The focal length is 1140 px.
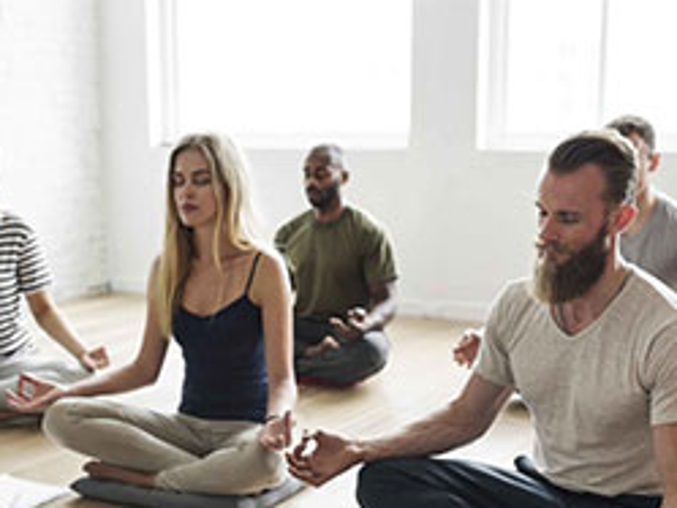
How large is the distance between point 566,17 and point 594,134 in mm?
4205

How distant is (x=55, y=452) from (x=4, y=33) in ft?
12.4

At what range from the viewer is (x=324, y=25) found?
7.19 m

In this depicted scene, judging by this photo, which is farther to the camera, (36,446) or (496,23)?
(496,23)

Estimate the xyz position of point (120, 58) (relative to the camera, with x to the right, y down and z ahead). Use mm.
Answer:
(-1467, -1315, 7701)

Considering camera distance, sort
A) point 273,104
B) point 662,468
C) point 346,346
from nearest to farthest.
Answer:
1. point 662,468
2. point 346,346
3. point 273,104

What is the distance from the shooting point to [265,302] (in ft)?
10.8

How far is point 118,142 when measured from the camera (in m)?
7.78

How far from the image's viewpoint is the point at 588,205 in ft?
8.02

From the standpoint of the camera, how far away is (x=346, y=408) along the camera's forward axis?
15.1 ft

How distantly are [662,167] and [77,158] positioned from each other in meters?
3.74

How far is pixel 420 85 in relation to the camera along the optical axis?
671 centimetres

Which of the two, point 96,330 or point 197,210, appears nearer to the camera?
point 197,210

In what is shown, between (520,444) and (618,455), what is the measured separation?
150cm

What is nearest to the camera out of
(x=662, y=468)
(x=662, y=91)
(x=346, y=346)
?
(x=662, y=468)

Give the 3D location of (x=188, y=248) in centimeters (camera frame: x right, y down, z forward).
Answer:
(-45, -2, 339)

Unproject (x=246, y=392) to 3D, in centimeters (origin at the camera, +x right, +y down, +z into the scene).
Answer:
(-28, 42, 340)

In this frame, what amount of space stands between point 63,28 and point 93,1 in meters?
0.38

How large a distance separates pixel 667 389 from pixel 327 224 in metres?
2.97

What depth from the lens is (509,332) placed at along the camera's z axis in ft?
8.74

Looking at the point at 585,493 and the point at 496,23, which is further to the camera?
the point at 496,23

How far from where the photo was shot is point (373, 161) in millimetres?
6888

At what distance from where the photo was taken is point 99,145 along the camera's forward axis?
7.79 meters
